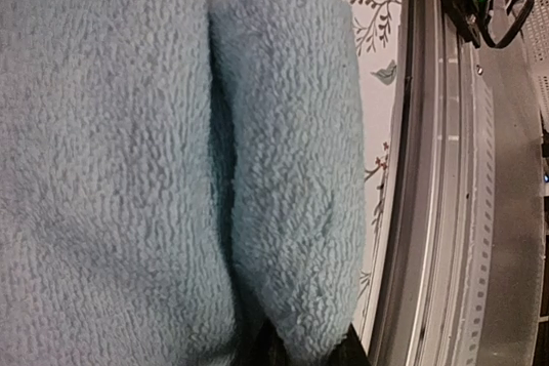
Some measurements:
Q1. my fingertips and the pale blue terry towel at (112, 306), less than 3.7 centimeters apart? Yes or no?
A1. no

